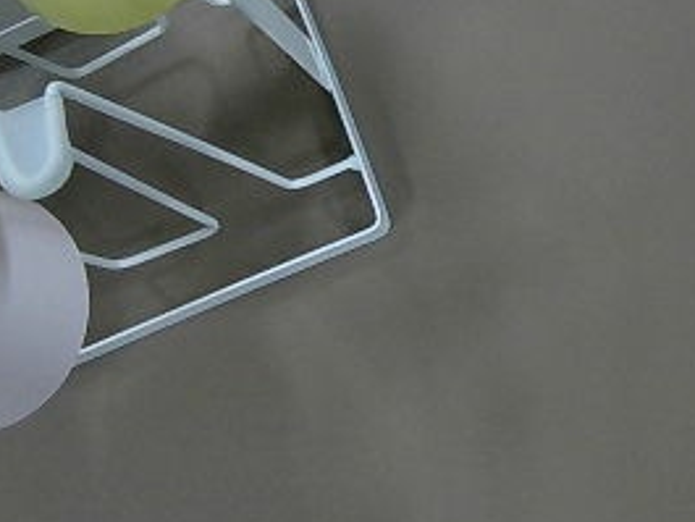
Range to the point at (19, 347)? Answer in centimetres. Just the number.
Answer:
36.0
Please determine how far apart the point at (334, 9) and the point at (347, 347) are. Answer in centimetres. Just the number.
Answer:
12.8
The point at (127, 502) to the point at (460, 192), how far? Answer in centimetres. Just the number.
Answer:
16.7
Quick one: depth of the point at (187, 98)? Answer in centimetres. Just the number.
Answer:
47.4
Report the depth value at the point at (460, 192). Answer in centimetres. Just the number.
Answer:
44.2
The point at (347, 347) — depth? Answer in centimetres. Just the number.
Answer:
44.7
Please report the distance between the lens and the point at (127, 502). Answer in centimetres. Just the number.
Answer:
46.2
